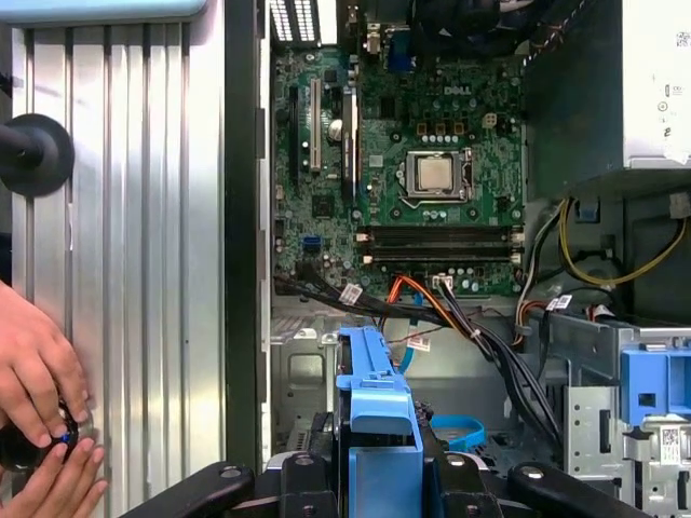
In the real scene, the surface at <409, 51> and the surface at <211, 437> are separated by 416 millimeters, point to point.
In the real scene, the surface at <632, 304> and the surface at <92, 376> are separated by 543 millimeters, point to point.
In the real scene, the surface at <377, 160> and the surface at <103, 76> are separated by 295 millimeters, point to point.
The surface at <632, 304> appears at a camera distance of 412 millimeters.
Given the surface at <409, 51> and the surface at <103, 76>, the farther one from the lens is the surface at <103, 76>.
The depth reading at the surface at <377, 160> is 419 millimeters.
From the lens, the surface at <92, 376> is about 433 millimeters away.
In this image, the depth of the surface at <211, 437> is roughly 434 millimeters.
